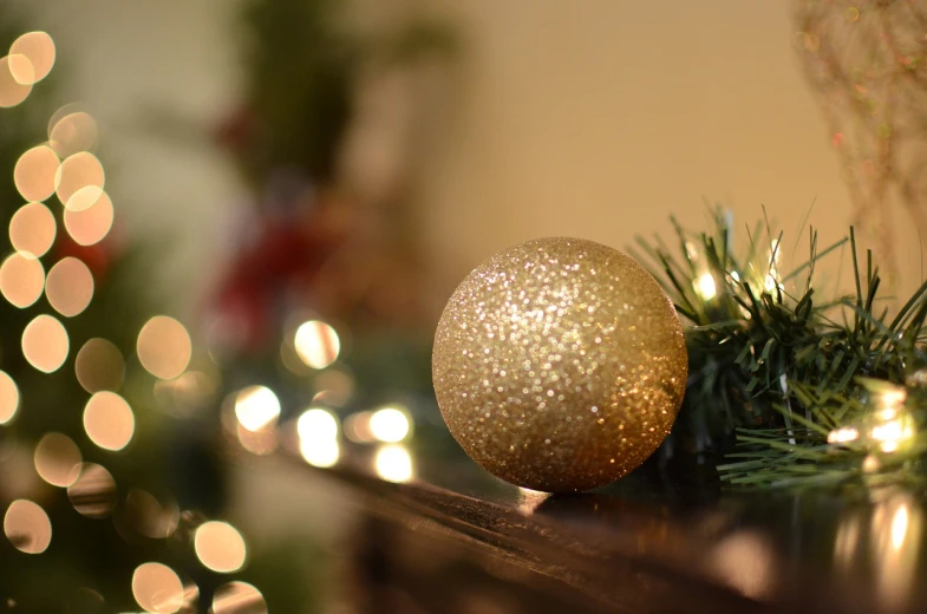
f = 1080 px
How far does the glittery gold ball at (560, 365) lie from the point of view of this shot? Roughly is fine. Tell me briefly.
The estimated depth of the glittery gold ball at (560, 365) from the camera is 29 cm.

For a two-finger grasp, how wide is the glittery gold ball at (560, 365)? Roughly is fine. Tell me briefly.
The estimated width of the glittery gold ball at (560, 365) is 7 cm.

